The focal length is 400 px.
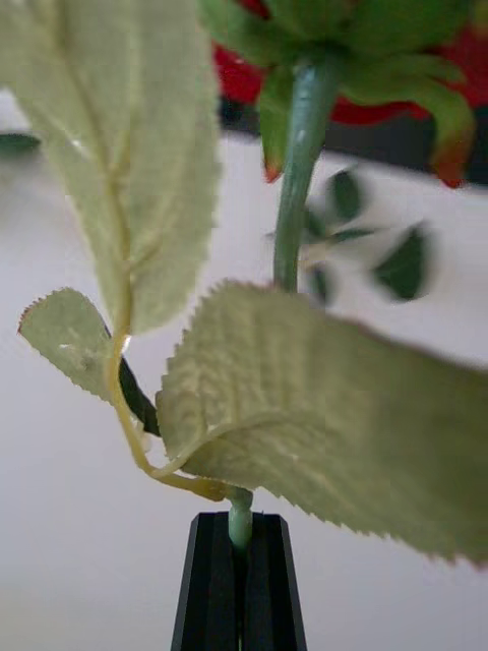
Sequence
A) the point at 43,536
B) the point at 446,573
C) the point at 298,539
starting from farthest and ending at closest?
the point at 446,573 > the point at 298,539 > the point at 43,536

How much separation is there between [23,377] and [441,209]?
497 millimetres

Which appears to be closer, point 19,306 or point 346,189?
point 19,306

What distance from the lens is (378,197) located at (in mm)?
458

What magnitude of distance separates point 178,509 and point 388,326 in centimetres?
28.9

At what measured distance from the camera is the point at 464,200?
51.5 cm

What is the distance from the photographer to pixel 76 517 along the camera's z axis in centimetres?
30.6

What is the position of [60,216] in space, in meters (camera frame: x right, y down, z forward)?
(-0.148, -0.090, 0.325)

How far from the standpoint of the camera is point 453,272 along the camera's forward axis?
49.4 centimetres

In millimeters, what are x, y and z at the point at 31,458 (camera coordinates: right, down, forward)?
(-159, 100, 298)

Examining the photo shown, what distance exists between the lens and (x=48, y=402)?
30.7 cm

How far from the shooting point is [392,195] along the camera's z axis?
46.8cm

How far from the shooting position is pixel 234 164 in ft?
1.281

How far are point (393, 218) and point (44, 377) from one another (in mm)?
402

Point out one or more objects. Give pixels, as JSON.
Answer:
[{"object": "red bloom", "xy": [236, 77]}, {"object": "green stem", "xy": [298, 172]}]

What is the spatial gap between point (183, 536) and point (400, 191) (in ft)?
1.430

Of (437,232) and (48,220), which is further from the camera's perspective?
(437,232)

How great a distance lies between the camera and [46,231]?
31.8 cm
